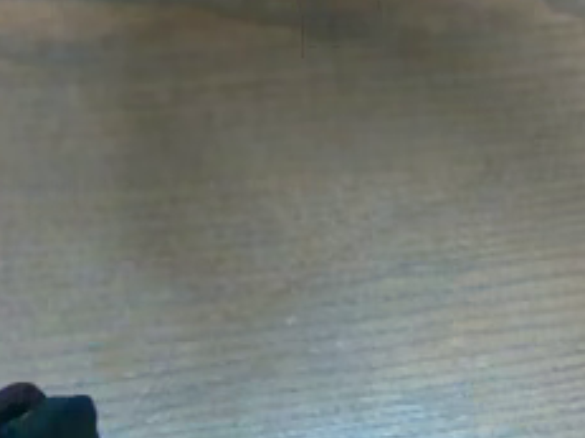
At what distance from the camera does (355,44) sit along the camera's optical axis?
253 mm

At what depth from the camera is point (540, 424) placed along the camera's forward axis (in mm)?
245

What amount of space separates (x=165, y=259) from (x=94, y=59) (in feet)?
0.202

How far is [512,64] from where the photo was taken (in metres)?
0.254

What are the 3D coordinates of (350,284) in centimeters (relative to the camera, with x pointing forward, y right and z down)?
(24.7, 1.8, 1.9)

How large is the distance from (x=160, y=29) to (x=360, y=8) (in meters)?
0.060

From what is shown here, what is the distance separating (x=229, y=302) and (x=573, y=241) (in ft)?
0.348

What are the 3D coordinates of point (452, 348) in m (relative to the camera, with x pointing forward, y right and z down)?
(0.246, 0.048, 0.039)

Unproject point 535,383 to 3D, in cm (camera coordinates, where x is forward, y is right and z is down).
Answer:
(24.6, 7.4, 5.0)

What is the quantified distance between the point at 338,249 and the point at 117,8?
96 mm

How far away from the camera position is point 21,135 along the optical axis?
249 millimetres

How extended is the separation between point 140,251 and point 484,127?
10.8cm

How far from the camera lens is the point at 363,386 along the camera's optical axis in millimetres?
245

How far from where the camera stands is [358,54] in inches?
9.96

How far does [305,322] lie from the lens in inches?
9.69

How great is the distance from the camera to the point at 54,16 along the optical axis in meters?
0.252

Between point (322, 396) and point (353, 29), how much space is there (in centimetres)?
11.0

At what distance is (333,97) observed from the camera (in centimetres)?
25.2
